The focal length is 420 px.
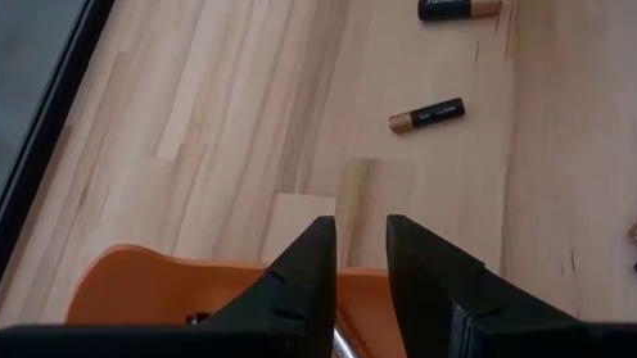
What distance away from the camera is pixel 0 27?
2402mm

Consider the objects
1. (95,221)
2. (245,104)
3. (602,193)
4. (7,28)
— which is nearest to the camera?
(602,193)

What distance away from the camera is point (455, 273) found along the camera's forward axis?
72 millimetres

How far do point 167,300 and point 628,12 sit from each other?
30.0 cm

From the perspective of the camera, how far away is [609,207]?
195mm

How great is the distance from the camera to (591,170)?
20.3 cm

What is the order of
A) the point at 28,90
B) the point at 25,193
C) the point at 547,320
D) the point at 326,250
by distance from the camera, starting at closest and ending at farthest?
the point at 547,320 < the point at 326,250 < the point at 25,193 < the point at 28,90

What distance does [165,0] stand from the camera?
1.284 ft

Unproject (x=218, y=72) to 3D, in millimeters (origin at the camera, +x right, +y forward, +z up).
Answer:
(-80, 330, 86)

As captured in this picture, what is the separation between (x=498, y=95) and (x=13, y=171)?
404mm

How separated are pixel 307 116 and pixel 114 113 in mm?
194

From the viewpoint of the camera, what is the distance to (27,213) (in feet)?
1.211

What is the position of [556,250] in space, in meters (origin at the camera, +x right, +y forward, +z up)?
(0.113, 0.198, -0.034)

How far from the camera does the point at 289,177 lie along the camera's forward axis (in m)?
0.271

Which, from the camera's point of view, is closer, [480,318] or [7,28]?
[480,318]

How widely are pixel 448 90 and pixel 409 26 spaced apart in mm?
58

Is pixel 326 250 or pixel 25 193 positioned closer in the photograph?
pixel 326 250

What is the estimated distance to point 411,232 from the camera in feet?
0.305

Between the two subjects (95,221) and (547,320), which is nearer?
(547,320)

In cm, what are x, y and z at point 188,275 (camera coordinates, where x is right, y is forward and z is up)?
(-7.1, 22.8, -5.2)

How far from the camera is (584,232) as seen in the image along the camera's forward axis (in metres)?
0.196

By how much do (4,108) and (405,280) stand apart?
258.5 centimetres

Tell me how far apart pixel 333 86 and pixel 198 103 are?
11.5 cm
